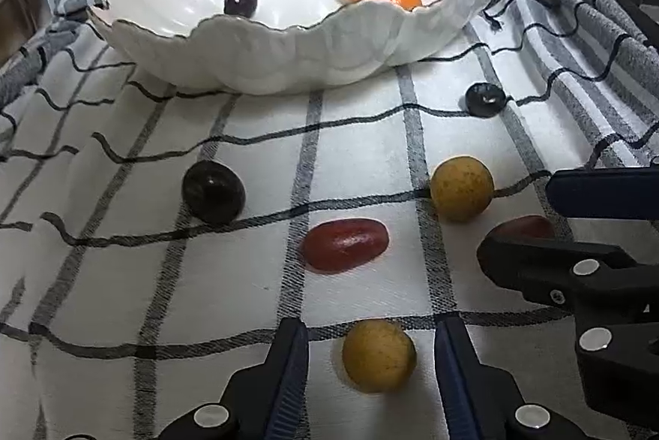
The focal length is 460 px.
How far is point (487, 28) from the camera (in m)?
0.320
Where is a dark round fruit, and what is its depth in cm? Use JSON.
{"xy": [215, 194], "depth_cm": 18.4}
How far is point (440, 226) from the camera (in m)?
0.187
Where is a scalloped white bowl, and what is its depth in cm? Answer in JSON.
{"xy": [307, 39], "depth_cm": 19.5}
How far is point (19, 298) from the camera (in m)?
0.166
